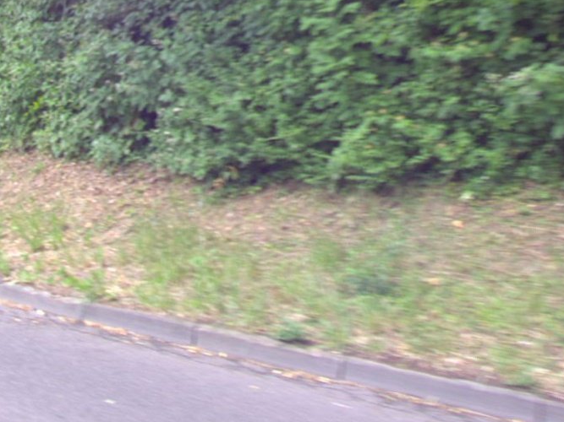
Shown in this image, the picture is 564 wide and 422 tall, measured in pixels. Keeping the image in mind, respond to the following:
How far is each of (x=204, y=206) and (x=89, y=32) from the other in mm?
3520

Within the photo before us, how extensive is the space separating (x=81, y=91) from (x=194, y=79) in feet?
7.15

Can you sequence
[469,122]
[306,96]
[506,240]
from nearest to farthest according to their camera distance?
[506,240] → [469,122] → [306,96]

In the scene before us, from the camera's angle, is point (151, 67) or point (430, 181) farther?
point (151, 67)

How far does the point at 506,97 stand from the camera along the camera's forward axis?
20.4 ft

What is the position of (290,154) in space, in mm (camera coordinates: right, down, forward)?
(56, -463, 7188)

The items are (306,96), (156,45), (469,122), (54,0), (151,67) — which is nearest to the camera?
(469,122)

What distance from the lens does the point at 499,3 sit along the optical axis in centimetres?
651

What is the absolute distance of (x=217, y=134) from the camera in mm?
7511

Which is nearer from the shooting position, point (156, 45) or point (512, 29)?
point (512, 29)

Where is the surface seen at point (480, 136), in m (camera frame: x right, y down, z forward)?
(1.43, -0.54, 6.46)

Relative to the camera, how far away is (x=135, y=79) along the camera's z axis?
826cm

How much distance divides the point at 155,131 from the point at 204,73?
3.91 ft

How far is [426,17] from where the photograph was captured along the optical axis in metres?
6.41

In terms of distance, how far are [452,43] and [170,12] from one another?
3.32 meters

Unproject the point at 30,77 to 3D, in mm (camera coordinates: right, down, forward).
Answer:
(-3088, -1573, 9956)

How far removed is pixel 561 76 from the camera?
5.54m

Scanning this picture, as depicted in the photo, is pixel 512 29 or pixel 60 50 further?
pixel 60 50

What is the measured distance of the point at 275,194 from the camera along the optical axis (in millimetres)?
7238

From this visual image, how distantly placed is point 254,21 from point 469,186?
2.24m

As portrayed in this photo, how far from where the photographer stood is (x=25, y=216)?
25.8ft

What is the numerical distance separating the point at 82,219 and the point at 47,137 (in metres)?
2.57

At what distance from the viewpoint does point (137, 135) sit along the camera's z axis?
8424 mm
